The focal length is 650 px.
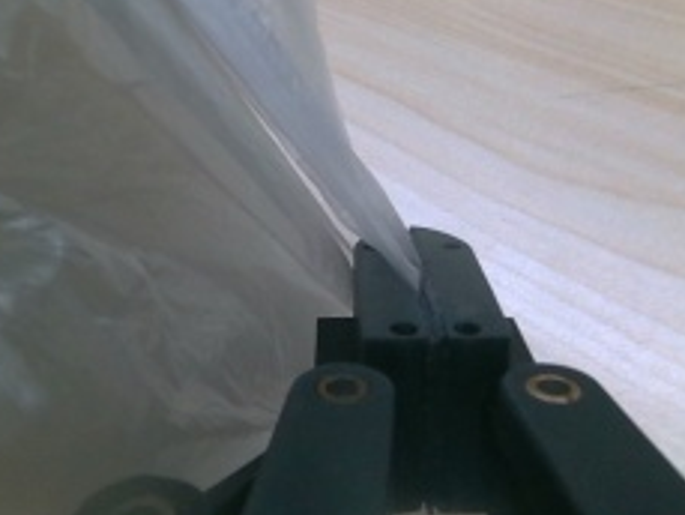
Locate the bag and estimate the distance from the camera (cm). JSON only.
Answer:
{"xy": [16, 184], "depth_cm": 22.3}

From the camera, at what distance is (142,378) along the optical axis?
21.8 cm

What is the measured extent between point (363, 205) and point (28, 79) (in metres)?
0.137

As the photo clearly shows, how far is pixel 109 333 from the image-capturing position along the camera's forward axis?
0.726 ft

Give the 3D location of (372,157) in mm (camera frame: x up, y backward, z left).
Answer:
(35, -226, -10)

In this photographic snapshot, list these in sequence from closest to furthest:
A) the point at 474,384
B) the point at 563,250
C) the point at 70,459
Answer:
the point at 474,384, the point at 563,250, the point at 70,459

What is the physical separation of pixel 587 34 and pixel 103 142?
16.5 cm

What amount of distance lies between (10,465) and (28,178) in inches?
3.86

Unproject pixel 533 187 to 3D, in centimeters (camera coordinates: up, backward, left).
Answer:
(2.2, -20.4, -6.0)

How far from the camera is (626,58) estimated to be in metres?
0.208

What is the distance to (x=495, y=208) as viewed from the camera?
0.206m

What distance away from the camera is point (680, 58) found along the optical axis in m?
0.202

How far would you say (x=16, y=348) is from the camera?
8.90 inches

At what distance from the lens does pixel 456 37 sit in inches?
9.09

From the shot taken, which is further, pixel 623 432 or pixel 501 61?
pixel 501 61

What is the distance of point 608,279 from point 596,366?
0.026 meters

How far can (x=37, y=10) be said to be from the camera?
0.657 ft

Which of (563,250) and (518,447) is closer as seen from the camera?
(518,447)
